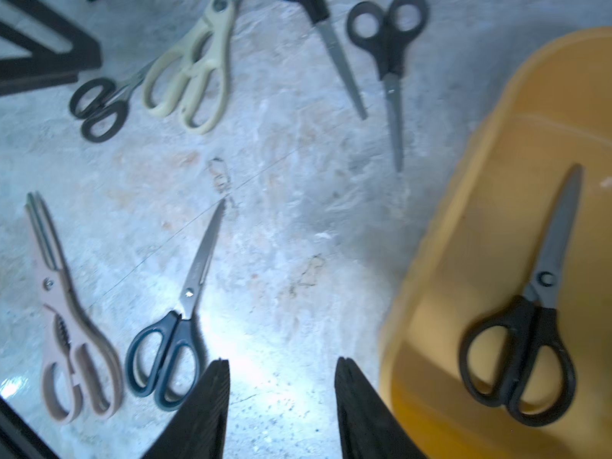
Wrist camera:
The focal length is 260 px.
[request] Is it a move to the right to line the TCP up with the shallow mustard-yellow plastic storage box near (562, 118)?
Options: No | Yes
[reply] Yes
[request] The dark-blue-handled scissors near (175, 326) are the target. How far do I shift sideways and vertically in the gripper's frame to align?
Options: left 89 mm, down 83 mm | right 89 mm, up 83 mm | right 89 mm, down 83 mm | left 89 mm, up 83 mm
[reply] left 89 mm, down 83 mm
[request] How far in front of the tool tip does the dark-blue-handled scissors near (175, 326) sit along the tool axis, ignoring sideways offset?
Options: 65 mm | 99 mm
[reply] 99 mm
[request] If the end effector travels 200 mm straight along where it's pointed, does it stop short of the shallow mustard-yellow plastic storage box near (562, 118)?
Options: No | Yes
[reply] No
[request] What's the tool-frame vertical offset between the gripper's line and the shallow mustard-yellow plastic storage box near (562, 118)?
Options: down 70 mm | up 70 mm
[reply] up 70 mm
